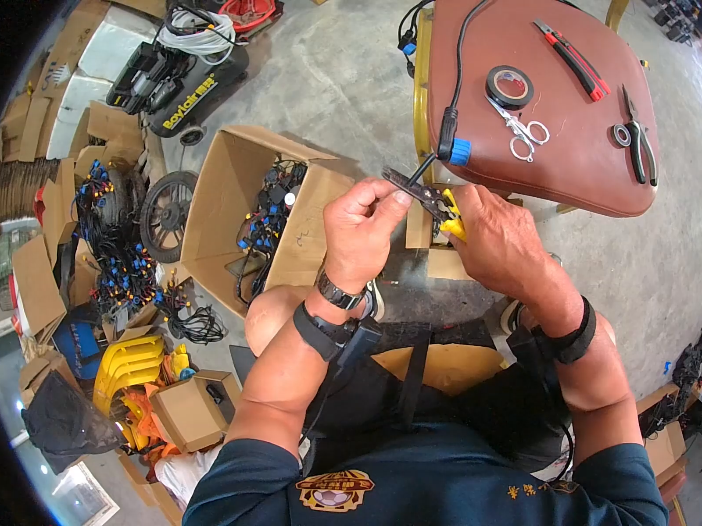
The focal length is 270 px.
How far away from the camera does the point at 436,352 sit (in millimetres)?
508

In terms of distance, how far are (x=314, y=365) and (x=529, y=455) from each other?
1.213ft

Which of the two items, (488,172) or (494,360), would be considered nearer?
(488,172)

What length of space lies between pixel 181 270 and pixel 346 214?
1033mm

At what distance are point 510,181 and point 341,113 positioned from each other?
65.1 cm

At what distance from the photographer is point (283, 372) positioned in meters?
0.300

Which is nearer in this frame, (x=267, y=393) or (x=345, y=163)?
(x=267, y=393)

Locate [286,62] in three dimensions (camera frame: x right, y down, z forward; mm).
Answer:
(-270, -750, 790)

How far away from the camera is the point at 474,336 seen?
636mm

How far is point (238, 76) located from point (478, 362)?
1.262 meters

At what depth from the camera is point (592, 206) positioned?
0.788 ft

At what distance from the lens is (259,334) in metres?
0.365

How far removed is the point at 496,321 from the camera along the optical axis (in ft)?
2.261

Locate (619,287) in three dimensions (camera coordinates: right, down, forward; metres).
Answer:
(0.880, 0.077, 0.553)

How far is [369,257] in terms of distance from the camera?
25.4 centimetres

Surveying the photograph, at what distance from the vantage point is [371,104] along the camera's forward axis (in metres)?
0.729

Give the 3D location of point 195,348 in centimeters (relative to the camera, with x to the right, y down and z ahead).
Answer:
(-82.2, 43.3, 118.5)

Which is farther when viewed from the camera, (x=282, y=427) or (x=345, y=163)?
(x=345, y=163)

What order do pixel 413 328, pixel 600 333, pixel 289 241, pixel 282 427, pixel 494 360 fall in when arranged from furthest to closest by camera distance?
pixel 413 328
pixel 289 241
pixel 494 360
pixel 282 427
pixel 600 333

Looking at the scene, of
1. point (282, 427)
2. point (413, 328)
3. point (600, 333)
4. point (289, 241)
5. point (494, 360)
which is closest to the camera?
point (600, 333)

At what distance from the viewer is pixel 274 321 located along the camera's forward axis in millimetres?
366

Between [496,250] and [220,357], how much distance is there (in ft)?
4.076

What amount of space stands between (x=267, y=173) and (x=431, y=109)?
26.55 inches
